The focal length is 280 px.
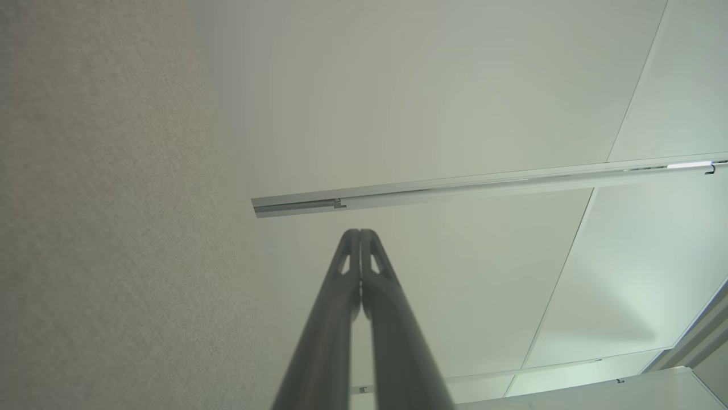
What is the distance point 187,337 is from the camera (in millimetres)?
224

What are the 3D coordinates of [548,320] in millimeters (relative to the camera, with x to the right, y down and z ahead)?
(745, 422, 1103)

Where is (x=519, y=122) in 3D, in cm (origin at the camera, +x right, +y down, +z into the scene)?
(39.6, -24.0, 70.2)

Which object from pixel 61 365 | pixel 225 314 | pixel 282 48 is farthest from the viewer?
pixel 282 48

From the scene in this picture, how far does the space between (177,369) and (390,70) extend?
0.633m

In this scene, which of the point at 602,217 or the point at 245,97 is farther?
the point at 602,217

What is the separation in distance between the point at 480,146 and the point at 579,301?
819 millimetres

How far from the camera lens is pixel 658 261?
0.982 meters

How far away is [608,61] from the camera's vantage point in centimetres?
63.8

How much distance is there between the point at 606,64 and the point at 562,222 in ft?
1.509

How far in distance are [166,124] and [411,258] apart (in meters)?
0.774

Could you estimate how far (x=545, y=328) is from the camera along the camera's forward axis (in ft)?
3.702

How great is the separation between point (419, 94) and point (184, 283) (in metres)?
0.607

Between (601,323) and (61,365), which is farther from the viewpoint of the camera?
(601,323)

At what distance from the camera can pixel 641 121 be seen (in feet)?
2.315

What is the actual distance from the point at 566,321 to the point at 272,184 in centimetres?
125.3

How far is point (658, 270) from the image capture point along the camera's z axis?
3.303 ft

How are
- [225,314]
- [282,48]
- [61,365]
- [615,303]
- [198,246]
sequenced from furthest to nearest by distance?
[615,303] > [282,48] > [225,314] > [198,246] > [61,365]

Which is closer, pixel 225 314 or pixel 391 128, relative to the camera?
pixel 225 314

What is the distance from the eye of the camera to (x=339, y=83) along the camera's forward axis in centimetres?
61.6

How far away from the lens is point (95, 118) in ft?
0.525

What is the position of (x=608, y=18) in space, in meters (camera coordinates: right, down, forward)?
(0.549, -0.444, 0.588)

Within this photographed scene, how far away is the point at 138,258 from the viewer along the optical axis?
18.3cm
